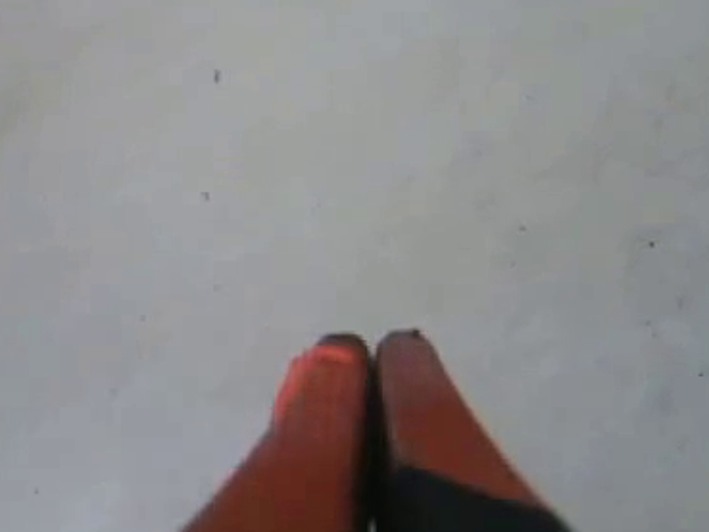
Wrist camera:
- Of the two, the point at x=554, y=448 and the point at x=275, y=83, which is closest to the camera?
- the point at x=554, y=448
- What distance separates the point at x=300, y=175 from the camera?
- 15.4in
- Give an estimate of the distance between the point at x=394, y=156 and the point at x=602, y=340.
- 4.3in
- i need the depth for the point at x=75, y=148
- 16.3in
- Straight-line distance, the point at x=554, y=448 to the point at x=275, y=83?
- 7.4in
